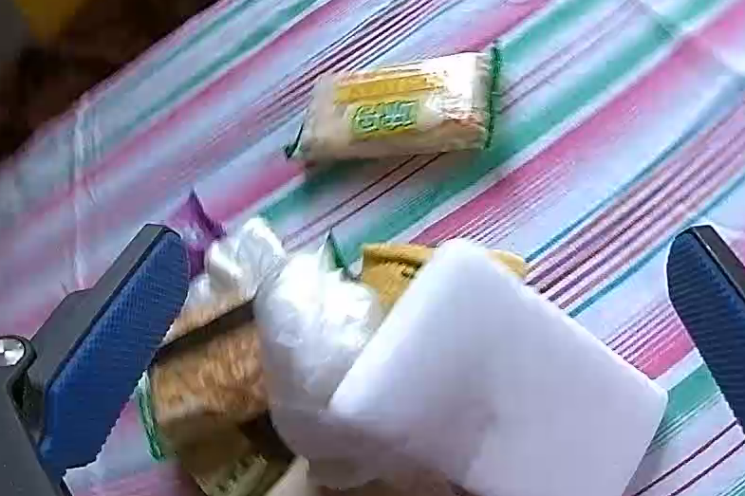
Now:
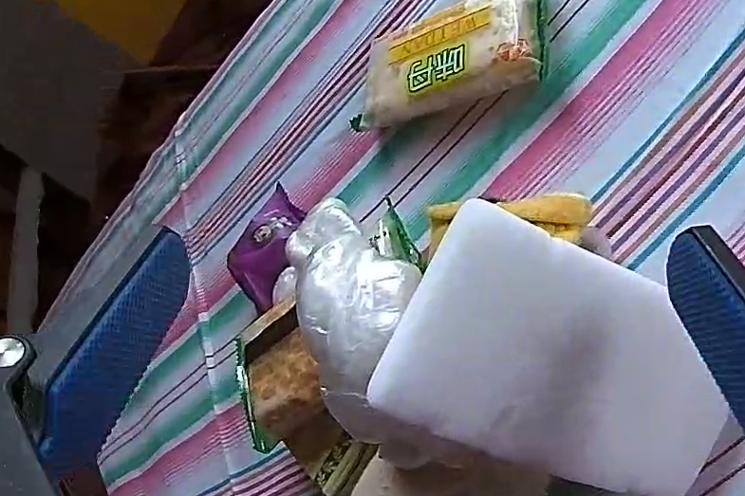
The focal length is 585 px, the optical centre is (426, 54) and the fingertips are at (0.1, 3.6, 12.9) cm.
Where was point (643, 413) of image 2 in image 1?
[578, 451]
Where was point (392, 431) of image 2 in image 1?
[345, 447]
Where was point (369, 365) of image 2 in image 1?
[333, 381]
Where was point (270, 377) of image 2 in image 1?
[178, 385]
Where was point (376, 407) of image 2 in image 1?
[337, 422]
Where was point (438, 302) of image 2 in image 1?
[420, 330]
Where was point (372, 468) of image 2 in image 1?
[287, 486]
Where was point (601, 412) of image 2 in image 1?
[544, 446]
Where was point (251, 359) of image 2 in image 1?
[158, 364]
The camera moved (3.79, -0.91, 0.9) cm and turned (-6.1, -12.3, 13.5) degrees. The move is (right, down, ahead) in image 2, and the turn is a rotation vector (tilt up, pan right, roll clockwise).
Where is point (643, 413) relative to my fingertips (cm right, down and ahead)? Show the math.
Match in image 1: (578, 451)
Lens distortion: too large to triangulate
Estimated depth ≈ 11.8 cm
Right of the camera ≈ 5.4 cm
Down from the camera ≈ 8.9 cm
From the fingertips = (right, down, depth) − fingertips = (5.4, 8.9, 11.8) − (0.1, 3.6, 12.9) = (5.3, 5.3, -1.1) cm
Would the fingertips close on that exact spot? no
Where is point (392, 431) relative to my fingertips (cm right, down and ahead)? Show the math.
Match in image 1: (345, 447)
Lens distortion: large, but it mostly cancels out here
Corrected for the turn = (345, 447) rotated by (6.1, 12.3, -13.5) degrees = (553, 359)
Parallax in x = 553 − 392 = 161 px
Pixels from centre = 553 − 426 = 127 px
Depth = (focal length × move right − pixels from centre × move ahead) / parallax = (585 × 3.79 − 127 × 0.9) / 161 = (2217.15 − 114.3) / 161 = 2102.85 / 161 = 13.1 cm
Right of the camera ≈ -0.9 cm
Down from the camera ≈ 9.9 cm
From the fingertips = (right, down, depth) − fingertips = (-0.9, 9.9, 13.1) − (0.1, 3.6, 12.9) = (-1.0, 6.3, 0.2) cm
Would the fingertips close on that exact spot? no
